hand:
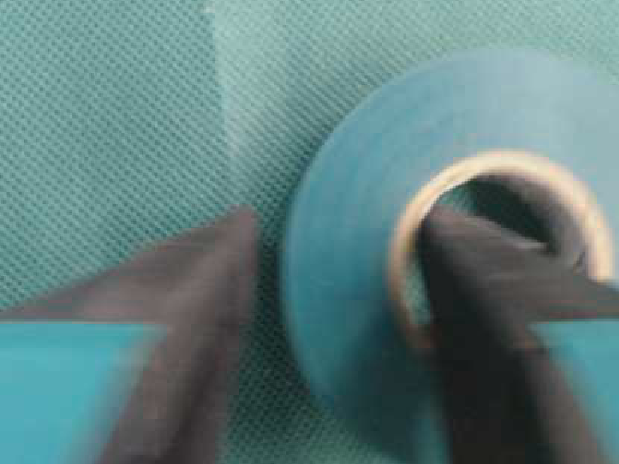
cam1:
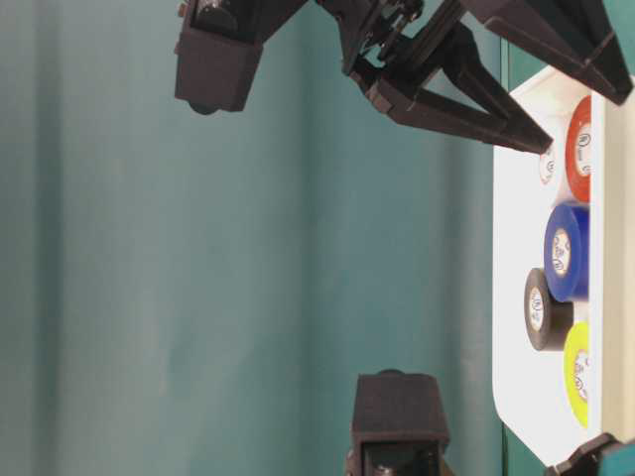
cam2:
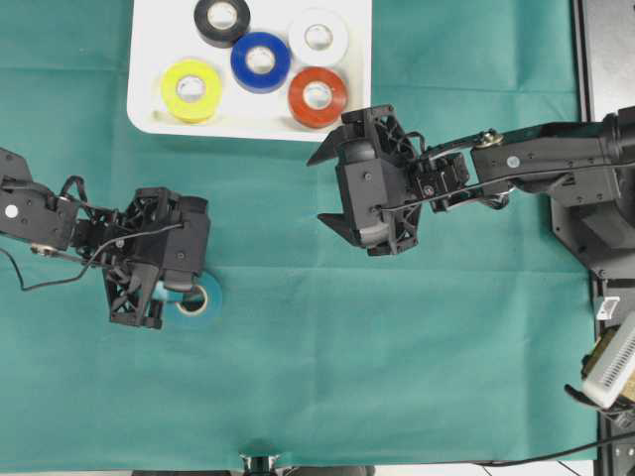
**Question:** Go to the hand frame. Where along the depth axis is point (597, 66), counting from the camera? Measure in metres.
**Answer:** 0.172

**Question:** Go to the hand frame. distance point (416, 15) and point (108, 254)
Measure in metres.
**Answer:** 0.069

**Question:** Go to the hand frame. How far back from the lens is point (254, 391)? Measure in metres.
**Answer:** 0.164

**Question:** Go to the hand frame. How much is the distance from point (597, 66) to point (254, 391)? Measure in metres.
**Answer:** 0.084

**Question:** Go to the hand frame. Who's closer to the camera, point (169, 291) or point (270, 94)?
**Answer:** point (169, 291)

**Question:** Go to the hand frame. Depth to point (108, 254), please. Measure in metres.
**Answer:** 0.163

